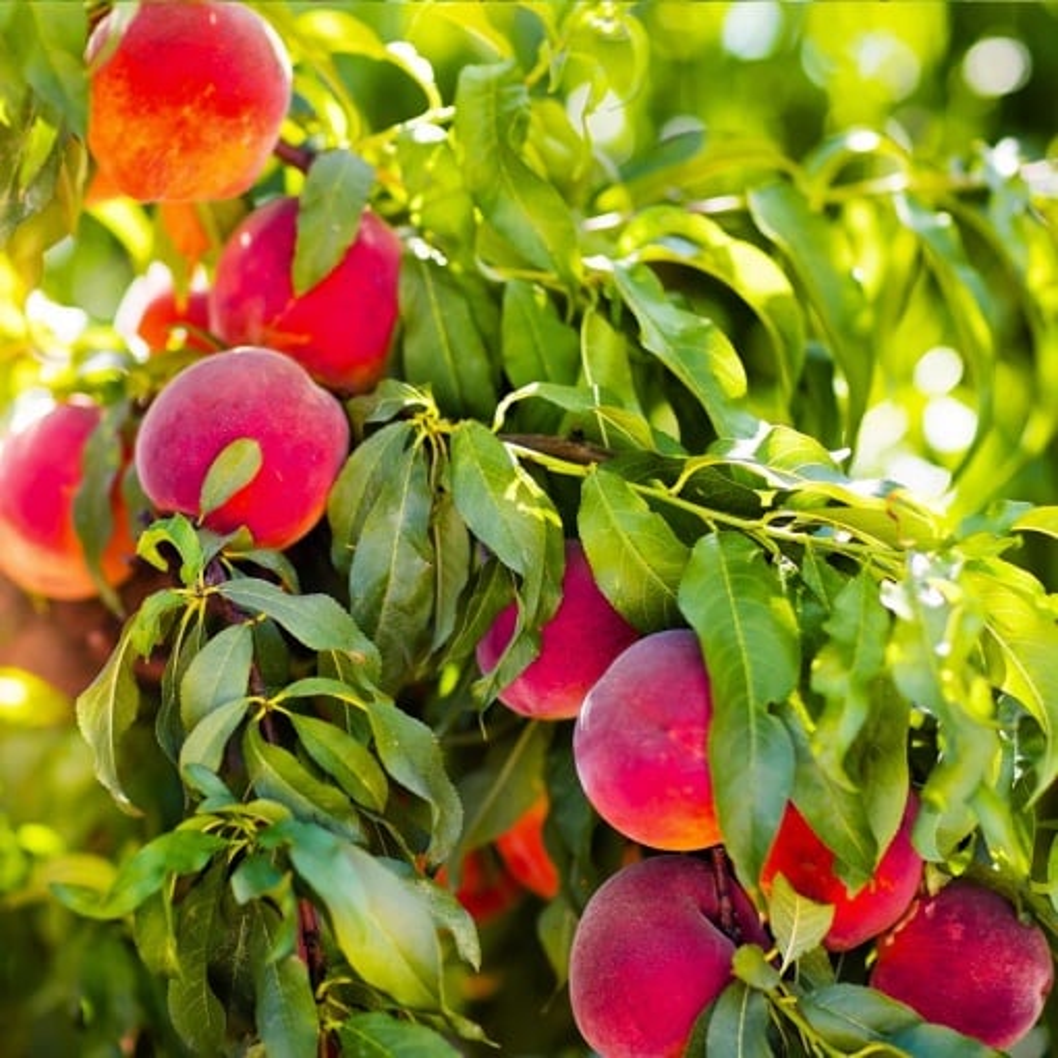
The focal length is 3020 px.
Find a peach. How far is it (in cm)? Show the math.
Position in the image: (650, 743)
Edges: (646, 635), (654, 847)
Size in the image = √((654 − 646)² + (847 − 635)²) = 212 px
True size ≈ 7.0 cm
Distance = focal length × true size / size in the image = 3020 × 7.0 / 212 = 99.7 cm
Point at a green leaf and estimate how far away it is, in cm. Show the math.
Position in the image: (745, 687)
Edges: (733, 534), (758, 874)
Size in the image = √((758 − 733)² + (874 − 534)²) = 341 px
True size ≈ 10.9 cm
Distance = focal length × true size / size in the image = 3020 × 10.9 / 341 = 96.5 cm
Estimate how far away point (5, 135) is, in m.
1.071
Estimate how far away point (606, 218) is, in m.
1.261
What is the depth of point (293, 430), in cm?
110.8
